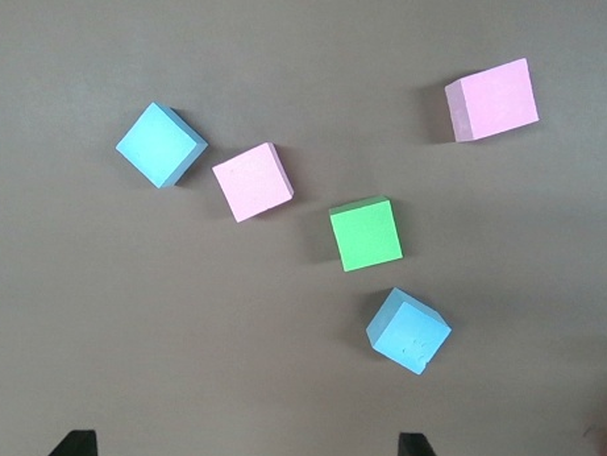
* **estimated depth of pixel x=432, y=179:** 22 in
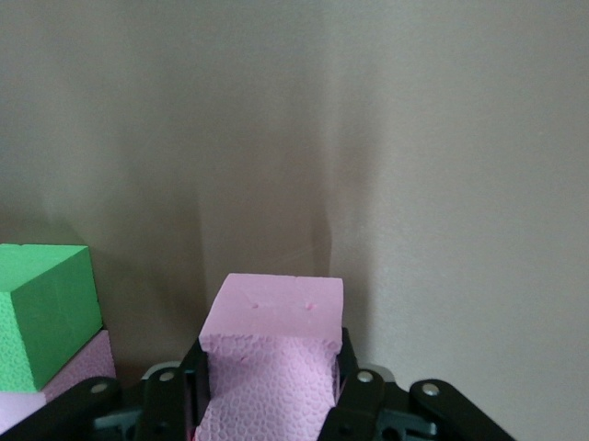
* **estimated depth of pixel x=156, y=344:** 10 in
